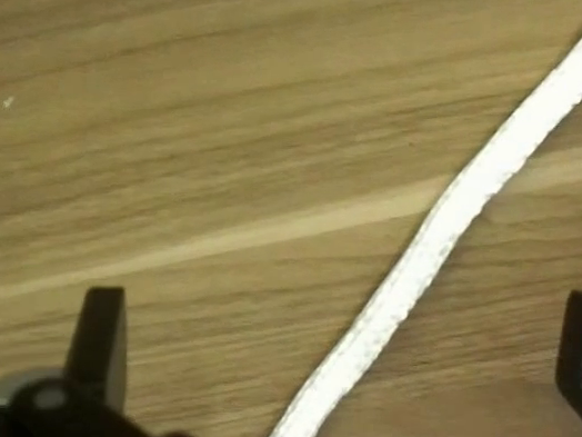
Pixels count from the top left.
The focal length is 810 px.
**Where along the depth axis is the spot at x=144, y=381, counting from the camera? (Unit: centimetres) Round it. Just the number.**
30

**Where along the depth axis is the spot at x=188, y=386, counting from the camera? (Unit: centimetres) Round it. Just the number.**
30

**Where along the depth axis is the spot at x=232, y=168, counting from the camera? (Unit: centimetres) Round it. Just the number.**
28

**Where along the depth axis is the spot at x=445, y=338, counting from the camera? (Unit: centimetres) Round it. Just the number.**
32

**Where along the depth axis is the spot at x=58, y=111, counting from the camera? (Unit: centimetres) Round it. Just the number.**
26

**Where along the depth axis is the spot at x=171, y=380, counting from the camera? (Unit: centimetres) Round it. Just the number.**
30

